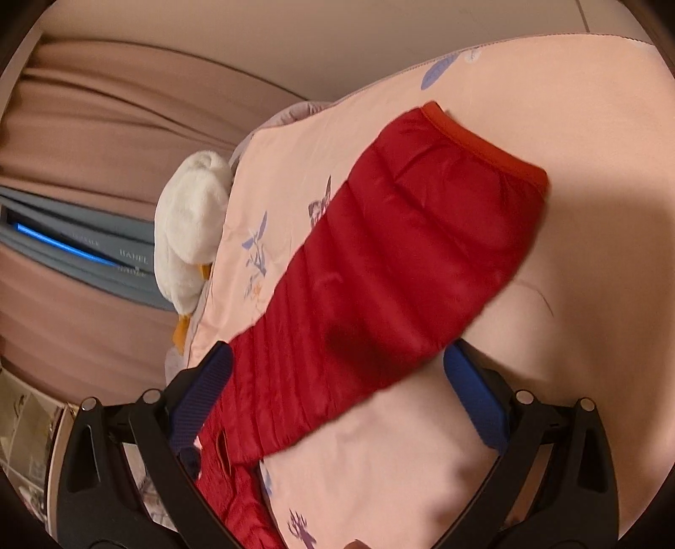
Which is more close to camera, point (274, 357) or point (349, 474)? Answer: point (349, 474)
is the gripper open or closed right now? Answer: the gripper is open, with its two fingers spread apart.
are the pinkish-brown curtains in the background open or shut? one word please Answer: shut
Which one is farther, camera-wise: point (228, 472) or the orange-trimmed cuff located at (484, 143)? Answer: point (228, 472)
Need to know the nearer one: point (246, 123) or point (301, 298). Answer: point (301, 298)
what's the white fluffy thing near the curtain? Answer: it looks like a soft plush toy.
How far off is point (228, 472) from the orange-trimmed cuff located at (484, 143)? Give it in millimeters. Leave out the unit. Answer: 396
